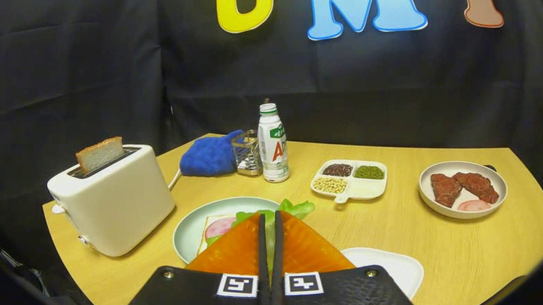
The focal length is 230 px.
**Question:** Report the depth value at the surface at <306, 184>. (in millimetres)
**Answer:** 526 millimetres

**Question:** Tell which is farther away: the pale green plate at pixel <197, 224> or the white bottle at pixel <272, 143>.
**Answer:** the white bottle

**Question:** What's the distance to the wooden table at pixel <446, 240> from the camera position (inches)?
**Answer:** 10 inches

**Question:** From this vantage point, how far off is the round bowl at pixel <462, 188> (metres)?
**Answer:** 0.34 metres

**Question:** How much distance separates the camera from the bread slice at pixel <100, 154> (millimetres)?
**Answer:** 323 millimetres

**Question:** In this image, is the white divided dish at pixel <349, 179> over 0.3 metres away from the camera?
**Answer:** yes

